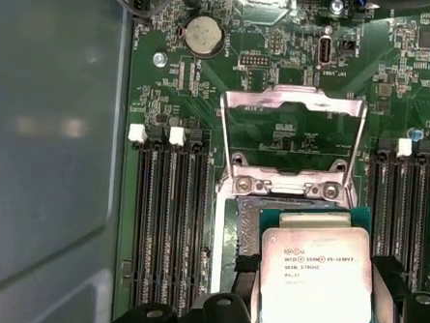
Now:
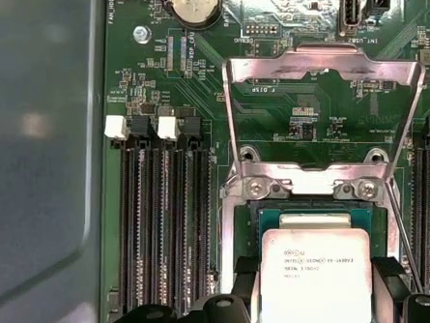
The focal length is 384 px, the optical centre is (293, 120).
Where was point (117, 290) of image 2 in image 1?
[130, 260]
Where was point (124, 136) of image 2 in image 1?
[142, 140]
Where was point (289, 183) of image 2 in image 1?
[269, 183]
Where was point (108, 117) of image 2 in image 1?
[132, 125]
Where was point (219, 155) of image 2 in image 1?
[216, 158]
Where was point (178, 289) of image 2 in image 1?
[178, 262]
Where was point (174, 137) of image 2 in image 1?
[181, 143]
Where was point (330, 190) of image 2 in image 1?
[301, 191]
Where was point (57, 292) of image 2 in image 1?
[87, 256]
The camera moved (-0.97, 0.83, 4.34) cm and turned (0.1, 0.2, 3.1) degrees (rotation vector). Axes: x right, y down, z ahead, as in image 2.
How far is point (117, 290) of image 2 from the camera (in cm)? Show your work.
Same point in image 1: (130, 260)
Lens distortion: small
Without the rotation = (130, 260) rotated by (-0.1, -0.2, -3.1) degrees = (136, 270)
Parallax in y = 270 - 290 = -20 px
Pixels from centre = 270 - 120 = 150 px
Depth = (focal length · move down - pixels from centre · move ahead) / parallax = (384 · 0.83 - 150 · 4.34) / (-20) = (318.72 - 651) / (-20) = -332.28 / (-20) = 16.6 cm
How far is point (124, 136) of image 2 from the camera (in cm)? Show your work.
Same point in image 1: (142, 140)
Lens distortion: small
Without the rotation = (142, 140) rotated by (-0.1, -0.2, -3.1) degrees = (142, 149)
Parallax in x = 142 - 124 = 18 px
Pixels from centre = 142 - 293 = -151 px
Depth = (focal length · move right - pixels from centre · move ahead) / parallax = (384 · (-0.97) - (-151) · 4.34) / 18 = (-372.48 - (-655.34)) / 18 = 282.86 / 18 = 15.7 cm
